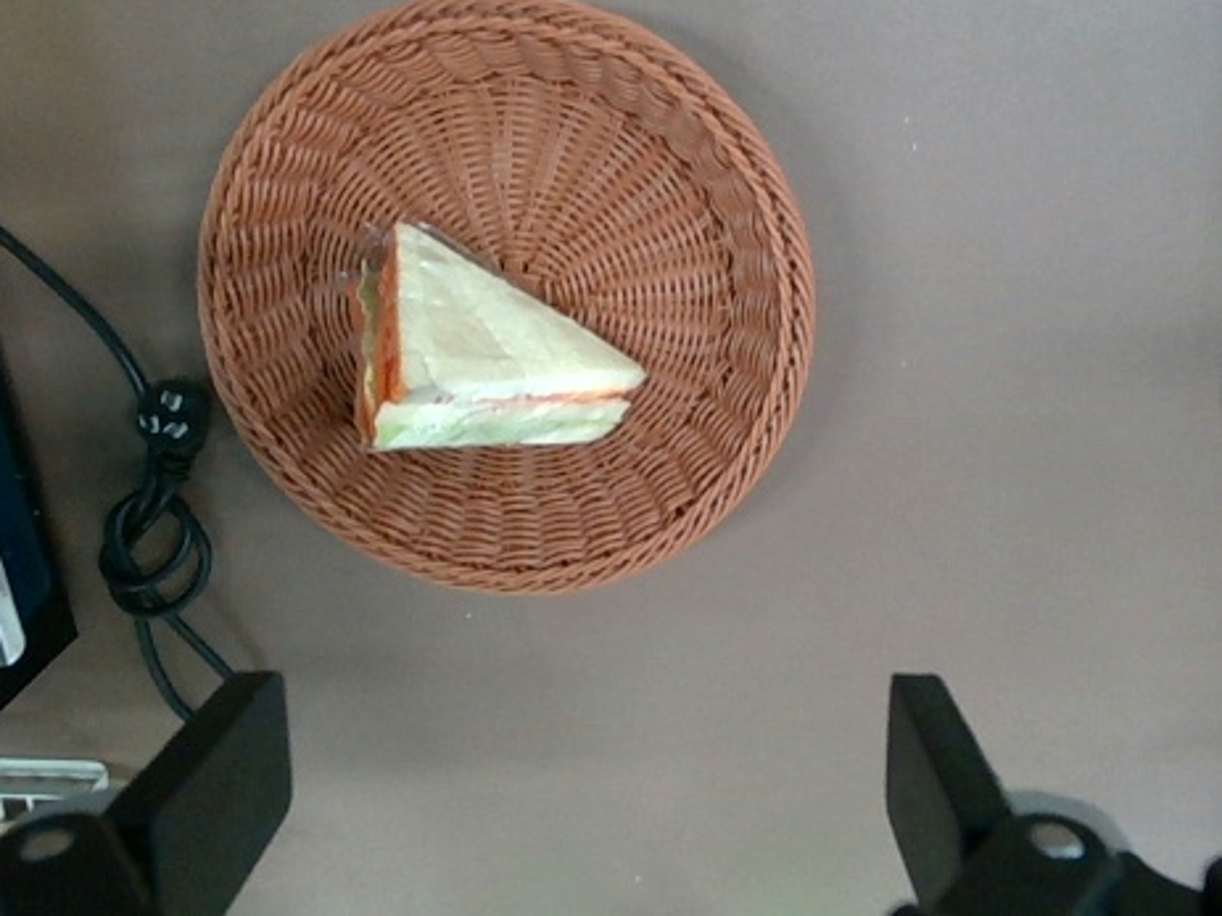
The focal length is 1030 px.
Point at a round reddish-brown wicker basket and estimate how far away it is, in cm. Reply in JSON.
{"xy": [692, 141], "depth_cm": 48.8}
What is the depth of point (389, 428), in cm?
43.3
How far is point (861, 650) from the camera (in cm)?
60.3
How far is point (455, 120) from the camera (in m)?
0.503
